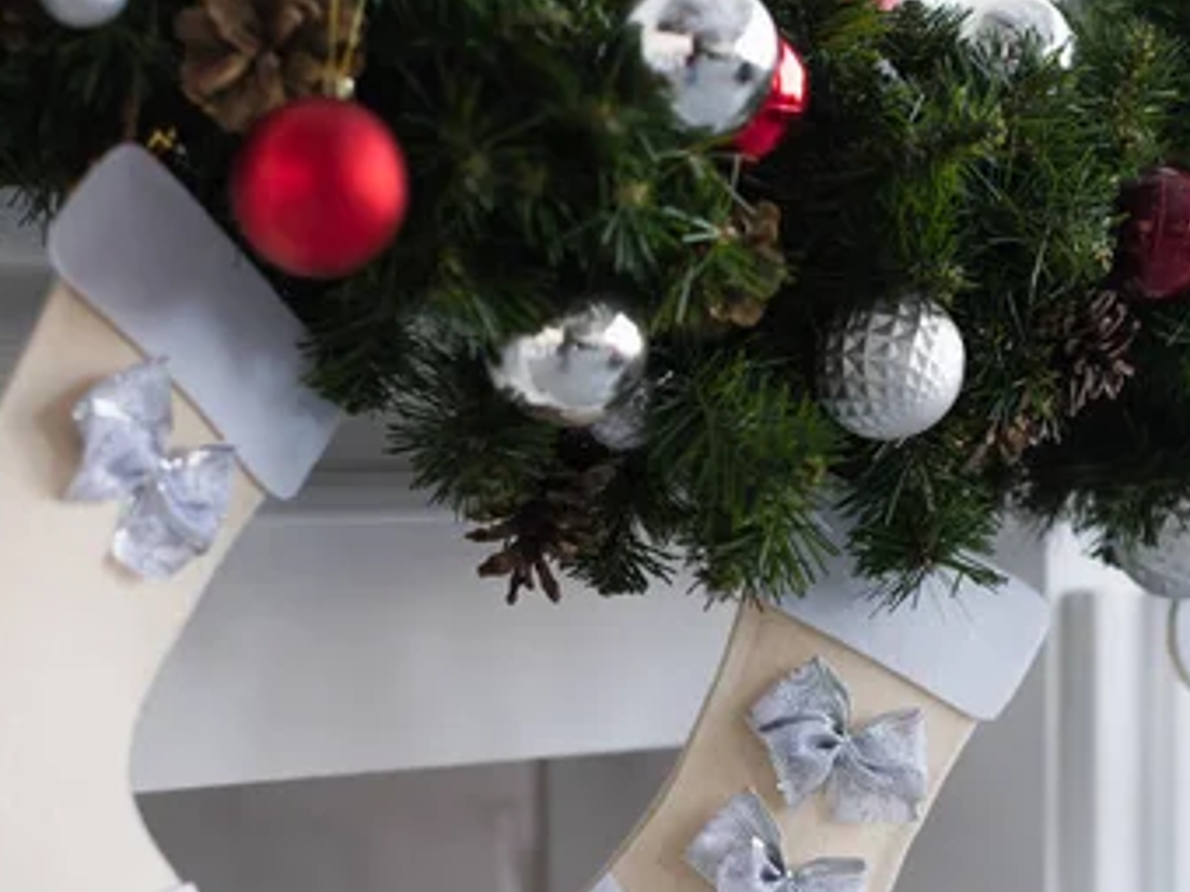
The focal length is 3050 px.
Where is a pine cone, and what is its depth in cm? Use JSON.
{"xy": [264, 36], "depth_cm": 101.6}
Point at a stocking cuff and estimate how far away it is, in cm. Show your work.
Position in the image: (197, 313)
Edge pixels: (89, 173), (313, 466)
Size in pixels = √((313 − 89)² + (466 − 173)²) = 369 px
Real size ≈ 13.1 cm
Distance = focal length × real size ÷ size in pixels = 3050 × 13.1 ÷ 369 = 108.3 cm
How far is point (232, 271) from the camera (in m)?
1.08
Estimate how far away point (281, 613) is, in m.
1.30
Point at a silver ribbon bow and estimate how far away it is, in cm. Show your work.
Position in the image: (148, 473)
Edge pixels: (113, 376), (183, 564)
Size in pixels = √((183 − 113)² + (564 − 376)²) = 201 px
Real size ≈ 7.1 cm
Distance = focal length × real size ÷ size in pixels = 3050 × 7.1 ÷ 201 = 107.7 cm
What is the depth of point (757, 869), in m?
1.21
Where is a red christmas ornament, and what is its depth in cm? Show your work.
Position in the image: (320, 187)
Edge pixels: (295, 274), (348, 103)
Size in pixels = √((348 − 295)² + (274 − 103)²) = 179 px
Real size ≈ 5.9 cm
Distance = focal length × real size ÷ size in pixels = 3050 × 5.9 ÷ 179 = 100.5 cm
